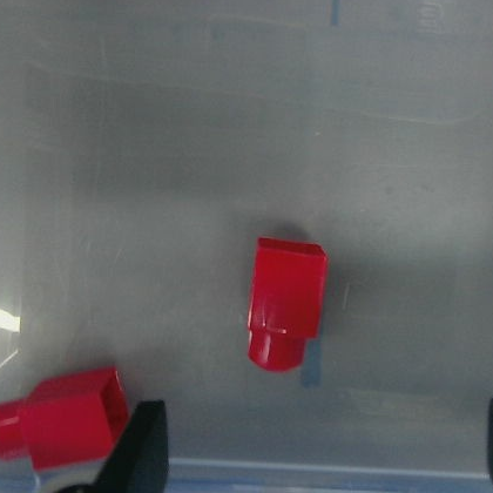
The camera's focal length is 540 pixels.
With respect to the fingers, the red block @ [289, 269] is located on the left.
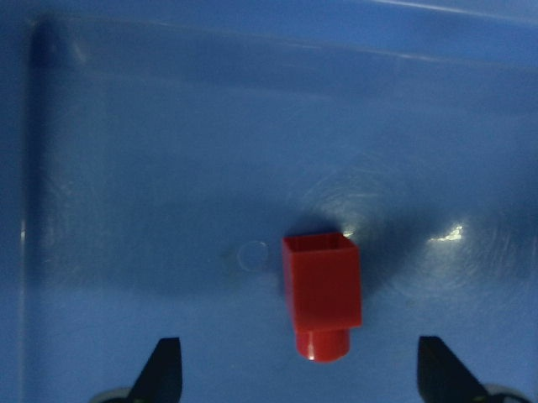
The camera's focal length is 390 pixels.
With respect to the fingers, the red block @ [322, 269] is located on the right.
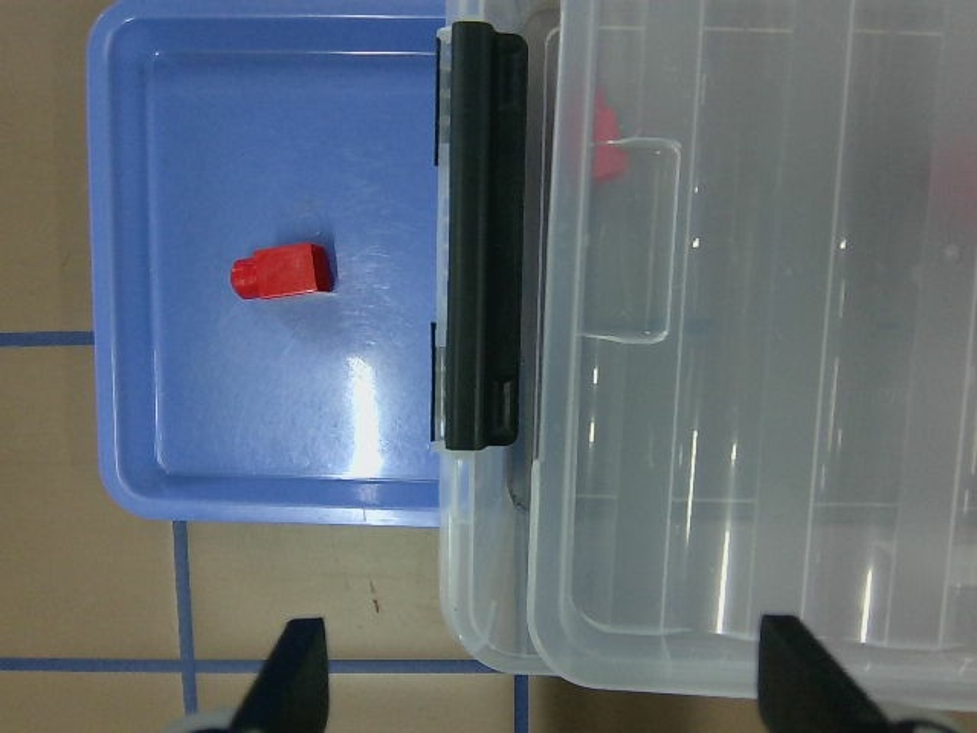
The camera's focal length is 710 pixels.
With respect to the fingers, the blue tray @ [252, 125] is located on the left.
